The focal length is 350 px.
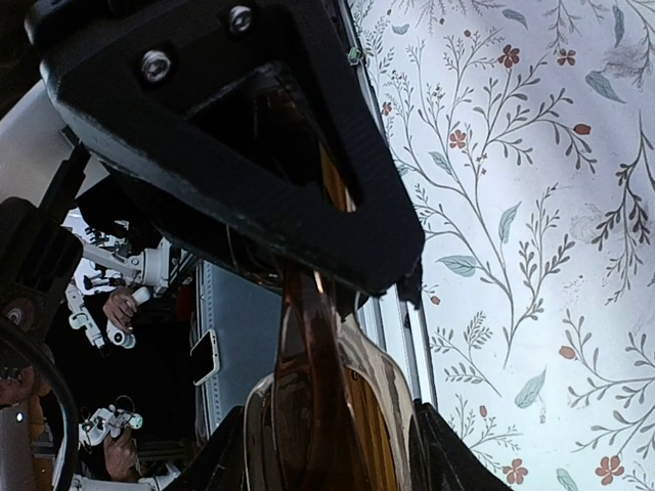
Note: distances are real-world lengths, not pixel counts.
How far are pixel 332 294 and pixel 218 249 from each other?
43mm

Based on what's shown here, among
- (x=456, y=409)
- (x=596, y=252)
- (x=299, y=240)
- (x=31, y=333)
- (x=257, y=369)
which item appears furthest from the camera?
(x=257, y=369)

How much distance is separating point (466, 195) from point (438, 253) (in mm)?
47

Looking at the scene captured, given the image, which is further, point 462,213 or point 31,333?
point 462,213

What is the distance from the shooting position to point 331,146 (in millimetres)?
70

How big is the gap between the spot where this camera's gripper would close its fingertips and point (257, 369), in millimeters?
395

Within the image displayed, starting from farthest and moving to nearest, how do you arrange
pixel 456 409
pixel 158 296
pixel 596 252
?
1. pixel 158 296
2. pixel 456 409
3. pixel 596 252

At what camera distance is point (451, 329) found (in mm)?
230

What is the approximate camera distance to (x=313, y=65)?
0.066m

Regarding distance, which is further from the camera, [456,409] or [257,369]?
[257,369]

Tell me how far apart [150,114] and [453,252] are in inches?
8.70

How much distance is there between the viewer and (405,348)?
261 mm

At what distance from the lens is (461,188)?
238 millimetres

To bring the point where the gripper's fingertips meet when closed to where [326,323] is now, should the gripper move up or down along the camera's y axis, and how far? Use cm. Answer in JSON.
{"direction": "up", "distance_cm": 3.2}

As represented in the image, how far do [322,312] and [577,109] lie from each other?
20.2 cm

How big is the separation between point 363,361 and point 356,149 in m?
0.051

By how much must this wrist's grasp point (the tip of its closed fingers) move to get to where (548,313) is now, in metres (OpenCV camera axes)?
(0.128, -0.011, 0.083)

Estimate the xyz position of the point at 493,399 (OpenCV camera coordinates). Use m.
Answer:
(0.107, 0.101, 0.194)

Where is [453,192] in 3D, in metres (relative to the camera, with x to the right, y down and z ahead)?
(0.091, -0.037, 0.242)

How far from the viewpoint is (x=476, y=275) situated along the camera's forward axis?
0.220m

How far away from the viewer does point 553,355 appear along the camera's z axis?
0.169 meters

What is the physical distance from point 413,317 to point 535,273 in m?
0.102

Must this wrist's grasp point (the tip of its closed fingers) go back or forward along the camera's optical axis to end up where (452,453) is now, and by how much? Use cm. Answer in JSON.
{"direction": "back", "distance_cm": 3.0}

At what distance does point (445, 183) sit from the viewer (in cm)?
24.9

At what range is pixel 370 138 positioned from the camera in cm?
6.9

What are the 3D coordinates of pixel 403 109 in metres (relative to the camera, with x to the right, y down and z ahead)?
(0.066, -0.119, 0.291)

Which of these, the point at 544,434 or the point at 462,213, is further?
the point at 462,213
